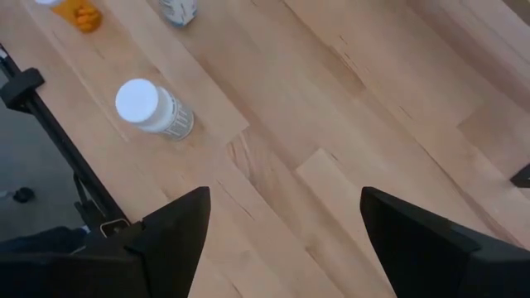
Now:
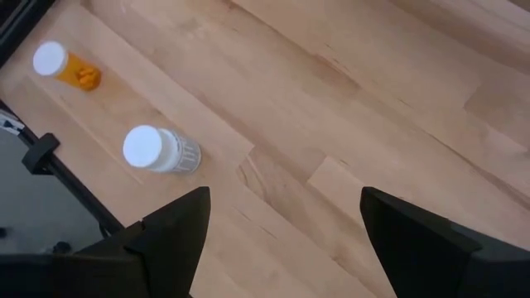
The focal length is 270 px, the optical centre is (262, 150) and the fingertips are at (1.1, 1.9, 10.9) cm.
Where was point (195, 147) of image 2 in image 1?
[189, 114]
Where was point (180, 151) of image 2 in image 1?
[174, 114]
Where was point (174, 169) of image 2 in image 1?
[164, 131]
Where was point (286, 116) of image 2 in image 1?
[287, 101]
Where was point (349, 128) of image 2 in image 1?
[346, 125]
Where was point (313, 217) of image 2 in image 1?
[294, 205]
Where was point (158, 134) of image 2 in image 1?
[156, 92]
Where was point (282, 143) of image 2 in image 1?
[278, 127]
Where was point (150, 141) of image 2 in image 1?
[145, 98]
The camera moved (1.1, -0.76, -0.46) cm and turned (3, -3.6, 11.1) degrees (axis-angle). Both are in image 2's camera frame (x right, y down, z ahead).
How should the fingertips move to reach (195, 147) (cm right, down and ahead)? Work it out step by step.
Match in image 1: (189, 114)
Lens distortion: small
Without the rotation = (189, 114) rotated by (-3, 3.6, -11.1) degrees = (203, 141)
Disparity in x = 203 − 195 = 8 px, too small to triangulate
Estimated depth ≈ 34.3 cm
Right of the camera = (x − centre x) × depth / focal length = (195 − 262) × 34.3 / 270 = -8.5 cm
Down from the camera = (y − centre y) × depth / focal length = (147 − 150) × 34.3 / 270 = -0.4 cm
From the fingertips = (right, down, depth) − fingertips = (-8.5, -0.4, 34.3) − (1.1, 1.9, 10.9) = (-9.6, -2.3, 23.4) cm
Between the fingers? no
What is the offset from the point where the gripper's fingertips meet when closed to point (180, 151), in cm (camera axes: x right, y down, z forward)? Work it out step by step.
Match in image 1: (174, 114)
Lens distortion: small
Without the rotation = (174, 114) rotated by (-3, 3.6, -11.1) degrees = (189, 144)
Disparity in x = 189 − 180 = 9 px, too small to triangulate
Estimated depth ≈ 29.6 cm
Right of the camera = (x − centre x) × depth / focal length = (180 − 262) × 29.6 / 270 = -9.0 cm
Down from the camera = (y − centre y) × depth / focal length = (151 − 150) × 29.6 / 270 = 0.1 cm
From the fingertips = (right, down, depth) − fingertips = (-9.0, 0.1, 29.6) − (1.1, 1.9, 10.9) = (-10.1, -1.8, 18.7) cm
Between the fingers? no
